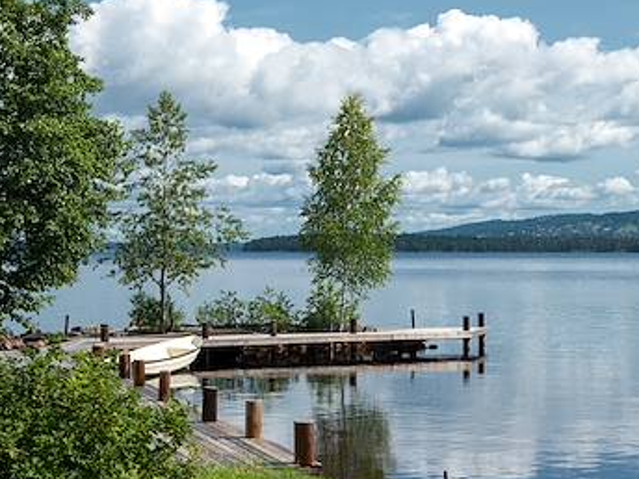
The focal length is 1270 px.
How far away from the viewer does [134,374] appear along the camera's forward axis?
136 ft

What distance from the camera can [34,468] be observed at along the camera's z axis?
15033mm

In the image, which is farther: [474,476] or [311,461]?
[474,476]

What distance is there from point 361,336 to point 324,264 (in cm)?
729

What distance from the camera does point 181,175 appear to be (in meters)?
63.6

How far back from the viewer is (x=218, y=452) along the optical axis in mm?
26934

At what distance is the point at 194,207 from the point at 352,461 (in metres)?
30.9

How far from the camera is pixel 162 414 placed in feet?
53.8

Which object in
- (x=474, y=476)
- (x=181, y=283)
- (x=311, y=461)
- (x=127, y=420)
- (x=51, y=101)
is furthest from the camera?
(x=181, y=283)

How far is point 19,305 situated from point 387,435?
11.8m

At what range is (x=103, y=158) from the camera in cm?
4008

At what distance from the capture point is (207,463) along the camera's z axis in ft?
81.7

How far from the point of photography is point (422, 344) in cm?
6663

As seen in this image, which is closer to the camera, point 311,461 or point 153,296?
point 311,461

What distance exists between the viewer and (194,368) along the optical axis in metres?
59.4

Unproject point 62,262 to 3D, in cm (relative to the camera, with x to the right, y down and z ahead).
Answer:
(-776, 70, 3889)

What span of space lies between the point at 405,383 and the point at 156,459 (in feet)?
130

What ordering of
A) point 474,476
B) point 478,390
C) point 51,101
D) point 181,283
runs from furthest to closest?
point 181,283 > point 478,390 > point 51,101 > point 474,476

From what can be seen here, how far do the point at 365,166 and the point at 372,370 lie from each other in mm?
13289

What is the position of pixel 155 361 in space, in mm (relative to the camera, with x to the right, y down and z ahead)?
(-6439, 4775, 50453)

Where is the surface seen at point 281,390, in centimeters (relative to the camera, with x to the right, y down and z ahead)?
(-153, 613, 5176)

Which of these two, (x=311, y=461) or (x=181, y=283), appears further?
(x=181, y=283)

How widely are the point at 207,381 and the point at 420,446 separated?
64.6 feet
